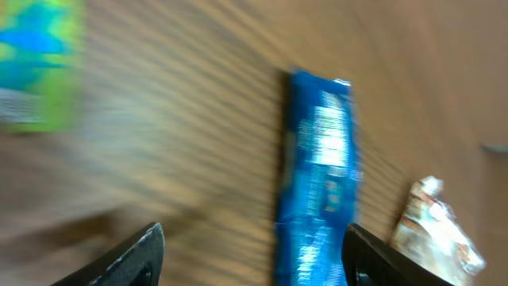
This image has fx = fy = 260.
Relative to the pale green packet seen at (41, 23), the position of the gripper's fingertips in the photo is lower.
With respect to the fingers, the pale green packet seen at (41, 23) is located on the left.
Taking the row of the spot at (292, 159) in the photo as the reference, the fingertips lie below it.
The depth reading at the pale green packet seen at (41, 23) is 85 millimetres.
